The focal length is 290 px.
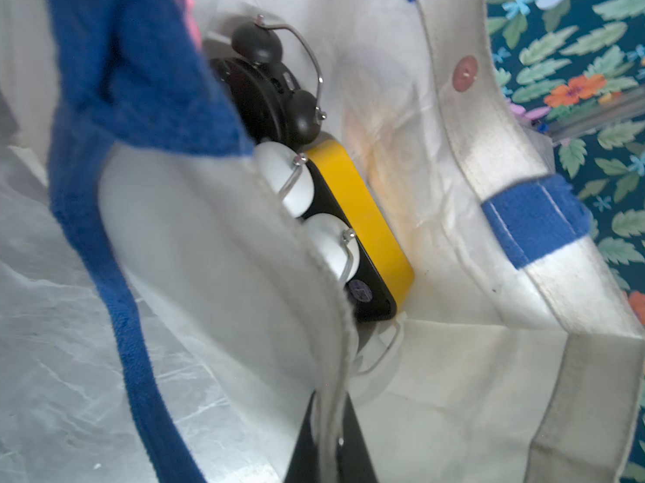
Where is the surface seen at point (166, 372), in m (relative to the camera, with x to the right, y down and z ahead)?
(-0.132, 0.104, 0.254)

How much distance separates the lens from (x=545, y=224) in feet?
0.511

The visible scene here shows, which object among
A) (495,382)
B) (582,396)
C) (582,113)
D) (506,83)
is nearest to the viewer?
(582,396)

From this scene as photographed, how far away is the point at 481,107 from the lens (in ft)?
0.511

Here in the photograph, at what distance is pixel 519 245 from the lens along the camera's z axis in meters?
0.169

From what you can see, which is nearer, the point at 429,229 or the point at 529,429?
the point at 529,429

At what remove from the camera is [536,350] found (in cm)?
17.5

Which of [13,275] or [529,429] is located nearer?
[529,429]

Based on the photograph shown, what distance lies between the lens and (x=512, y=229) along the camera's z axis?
0.551ft

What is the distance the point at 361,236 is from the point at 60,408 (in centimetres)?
25.1

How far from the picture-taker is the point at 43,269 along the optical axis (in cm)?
22.8

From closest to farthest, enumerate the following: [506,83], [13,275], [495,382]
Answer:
[495,382] < [13,275] < [506,83]

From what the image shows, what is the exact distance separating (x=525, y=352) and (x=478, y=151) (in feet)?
0.401

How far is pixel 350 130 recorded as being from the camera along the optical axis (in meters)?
0.254

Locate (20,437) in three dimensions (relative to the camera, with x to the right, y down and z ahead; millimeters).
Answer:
(-209, 128, 212)

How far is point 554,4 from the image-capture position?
35.2 centimetres

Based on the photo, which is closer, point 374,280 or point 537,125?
point 374,280

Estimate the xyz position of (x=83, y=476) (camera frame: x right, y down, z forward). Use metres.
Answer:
(-0.175, 0.163, 0.223)

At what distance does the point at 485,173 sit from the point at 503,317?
9.8cm

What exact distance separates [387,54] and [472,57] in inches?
2.58

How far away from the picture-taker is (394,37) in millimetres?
187

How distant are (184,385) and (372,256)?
192 mm
